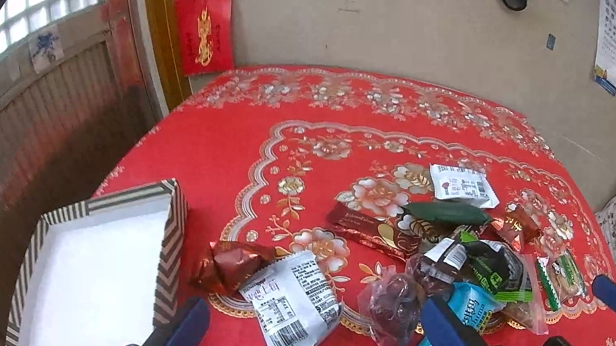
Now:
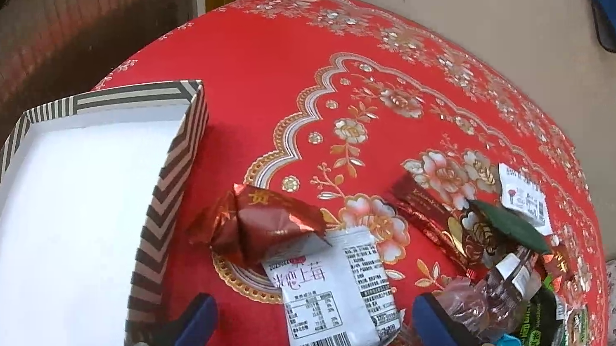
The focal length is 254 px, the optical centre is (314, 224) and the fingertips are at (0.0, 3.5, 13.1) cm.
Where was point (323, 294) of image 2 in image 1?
[279, 299]
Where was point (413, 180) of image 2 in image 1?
[346, 207]
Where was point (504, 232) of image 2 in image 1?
[432, 220]
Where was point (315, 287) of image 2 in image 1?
[273, 295]
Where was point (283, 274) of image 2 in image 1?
[252, 293]
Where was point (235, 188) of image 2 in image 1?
[211, 244]
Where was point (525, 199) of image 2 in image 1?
[461, 185]
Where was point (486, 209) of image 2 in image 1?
[414, 208]
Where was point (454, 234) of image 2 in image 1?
[385, 236]
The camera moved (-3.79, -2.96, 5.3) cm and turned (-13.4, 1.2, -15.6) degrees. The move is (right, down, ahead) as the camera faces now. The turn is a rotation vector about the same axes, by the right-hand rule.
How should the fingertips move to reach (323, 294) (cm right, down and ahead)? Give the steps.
Match in image 1: (279, 299)
Lens distortion: small
With the camera's turn undone = (279, 299) rotated by (13.4, -1.2, 15.6) degrees = (265, 226)
Disparity in y = 226 − 294 = -68 px
Pixels from centre = 226 − 224 = 2 px
Depth = (focal length × move down − pixels from centre × move ahead) ÷ disparity = (254 × (-2.96) − 2 × 5.3) ÷ (-68) = (-751.84 − 10.6) ÷ (-68) = -762.44 ÷ (-68) = 11.2 cm
Right of the camera = (x − centre x) × depth ÷ focal length = (323 − 314) × 11.2 ÷ 254 = 0.4 cm
Down from the camera = (y − centre y) × depth ÷ focal length = (294 − 224) × 11.2 ÷ 254 = 3.1 cm
From the fingertips = (right, down, depth) − fingertips = (0.4, 3.1, 11.2) − (0.0, 3.5, 13.1) = (0.4, -0.4, -1.9) cm
Between the fingers? yes
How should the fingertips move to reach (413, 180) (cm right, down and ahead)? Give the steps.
Match in image 1: (346, 207)
Lens distortion: too large to triangulate
Estimated depth ≈ 17.0 cm
Right of the camera ≈ 7.1 cm
Down from the camera ≈ -3.1 cm
From the fingertips = (right, down, depth) − fingertips = (7.1, -3.1, 17.0) − (0.0, 3.5, 13.1) = (7.1, -6.6, 3.9) cm
Between the fingers? no
